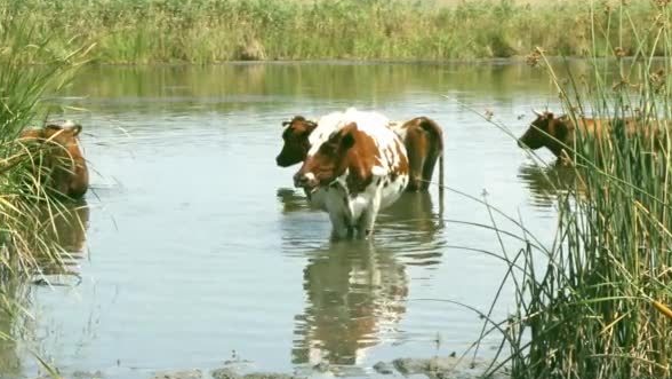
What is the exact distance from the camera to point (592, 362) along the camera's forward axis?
7.65 m

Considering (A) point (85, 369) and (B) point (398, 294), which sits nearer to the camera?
(A) point (85, 369)

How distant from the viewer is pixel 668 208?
7756mm

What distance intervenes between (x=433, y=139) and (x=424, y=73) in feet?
66.6

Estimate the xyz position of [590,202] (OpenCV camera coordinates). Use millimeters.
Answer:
(1132, 56, 7682)

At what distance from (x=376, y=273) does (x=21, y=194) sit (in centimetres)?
325

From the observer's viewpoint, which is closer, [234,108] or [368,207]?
[368,207]

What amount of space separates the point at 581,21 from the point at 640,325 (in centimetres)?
139

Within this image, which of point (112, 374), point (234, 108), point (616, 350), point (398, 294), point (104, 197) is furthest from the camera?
point (234, 108)

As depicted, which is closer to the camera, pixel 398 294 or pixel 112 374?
pixel 112 374

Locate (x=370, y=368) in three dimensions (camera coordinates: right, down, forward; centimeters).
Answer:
(19, 98, 951)

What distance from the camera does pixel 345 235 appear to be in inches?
566

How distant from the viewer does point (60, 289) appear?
11941 mm

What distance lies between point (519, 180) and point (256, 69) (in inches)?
816

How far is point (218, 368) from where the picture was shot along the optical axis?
952cm

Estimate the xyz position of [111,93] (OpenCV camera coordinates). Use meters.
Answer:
(-4.08, -1.74, 31.36)

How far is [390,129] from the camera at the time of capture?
15.1 m

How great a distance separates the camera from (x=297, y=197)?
1747 centimetres

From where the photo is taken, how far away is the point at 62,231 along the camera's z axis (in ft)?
48.9

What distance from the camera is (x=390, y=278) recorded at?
494 inches

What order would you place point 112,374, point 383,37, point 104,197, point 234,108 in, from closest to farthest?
point 112,374 → point 104,197 → point 234,108 → point 383,37

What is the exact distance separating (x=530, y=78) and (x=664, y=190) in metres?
29.2

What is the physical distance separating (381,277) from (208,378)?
3.56m
